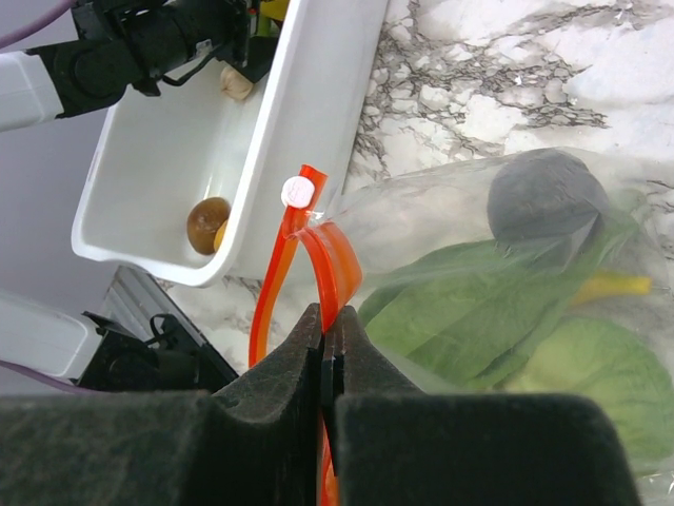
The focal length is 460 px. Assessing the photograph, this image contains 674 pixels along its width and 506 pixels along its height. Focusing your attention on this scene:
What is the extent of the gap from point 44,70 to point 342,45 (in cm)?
26.2

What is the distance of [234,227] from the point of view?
1.187 feet

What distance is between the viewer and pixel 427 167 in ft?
1.426

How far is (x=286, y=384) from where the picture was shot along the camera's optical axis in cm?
8.1

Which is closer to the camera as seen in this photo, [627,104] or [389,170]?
[627,104]

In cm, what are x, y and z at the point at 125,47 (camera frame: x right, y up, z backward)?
(-18.9, 18.4, -41.4)

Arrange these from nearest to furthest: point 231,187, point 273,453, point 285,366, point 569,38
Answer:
1. point 273,453
2. point 285,366
3. point 569,38
4. point 231,187

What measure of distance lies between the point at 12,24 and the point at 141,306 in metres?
0.395

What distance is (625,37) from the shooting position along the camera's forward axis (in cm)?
34.9

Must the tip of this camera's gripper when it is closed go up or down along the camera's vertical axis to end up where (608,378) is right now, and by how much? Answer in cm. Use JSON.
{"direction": "down", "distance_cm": 4.9}

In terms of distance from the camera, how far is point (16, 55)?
0.368 m

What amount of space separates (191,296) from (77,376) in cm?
19.3

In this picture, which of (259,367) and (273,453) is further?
(259,367)

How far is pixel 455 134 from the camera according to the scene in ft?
1.396

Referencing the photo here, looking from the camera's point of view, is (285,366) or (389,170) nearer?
(285,366)

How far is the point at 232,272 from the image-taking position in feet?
1.299

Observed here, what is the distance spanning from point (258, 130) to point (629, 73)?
0.957 feet

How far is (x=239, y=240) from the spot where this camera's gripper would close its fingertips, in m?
0.231

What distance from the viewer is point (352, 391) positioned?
0.250 feet

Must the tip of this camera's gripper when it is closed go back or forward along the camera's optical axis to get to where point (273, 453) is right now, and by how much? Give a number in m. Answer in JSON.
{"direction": "back", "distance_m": 0.099}

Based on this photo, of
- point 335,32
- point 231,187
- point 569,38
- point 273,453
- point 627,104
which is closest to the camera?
point 273,453

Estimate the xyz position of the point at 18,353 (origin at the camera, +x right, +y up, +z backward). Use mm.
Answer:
(-289, -92, -419)

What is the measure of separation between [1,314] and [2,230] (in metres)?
0.298

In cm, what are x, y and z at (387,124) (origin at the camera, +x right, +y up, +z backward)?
(5.3, 13.5, -48.0)

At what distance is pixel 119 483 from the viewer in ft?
0.099

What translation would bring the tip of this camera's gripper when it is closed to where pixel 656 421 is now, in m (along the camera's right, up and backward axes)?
(0.170, -0.069, -0.082)
